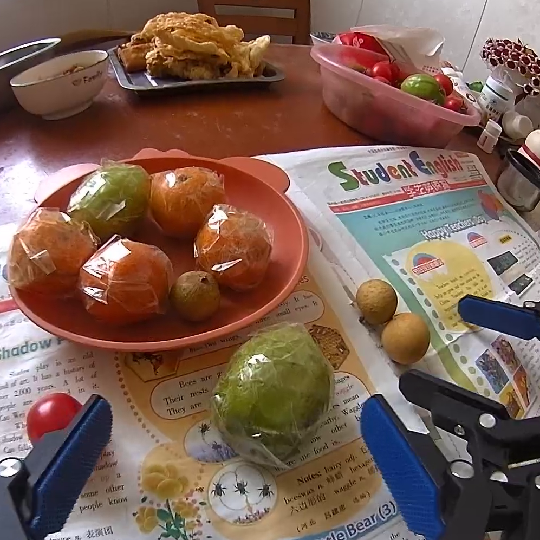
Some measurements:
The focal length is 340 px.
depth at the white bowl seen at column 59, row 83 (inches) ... 9
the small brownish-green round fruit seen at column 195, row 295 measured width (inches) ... 1
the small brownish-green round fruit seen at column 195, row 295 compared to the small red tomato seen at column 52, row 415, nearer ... small red tomato
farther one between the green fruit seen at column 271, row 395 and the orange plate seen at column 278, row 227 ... orange plate
